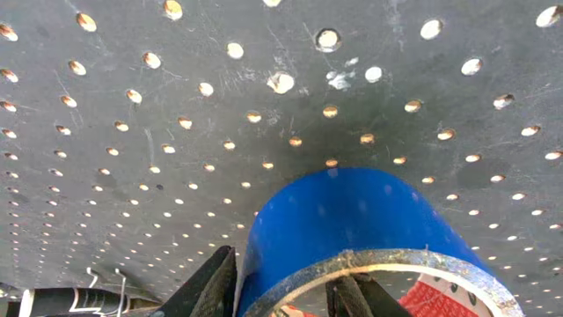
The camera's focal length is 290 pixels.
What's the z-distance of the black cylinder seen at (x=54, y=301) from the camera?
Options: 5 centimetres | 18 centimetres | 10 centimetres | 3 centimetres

18 centimetres

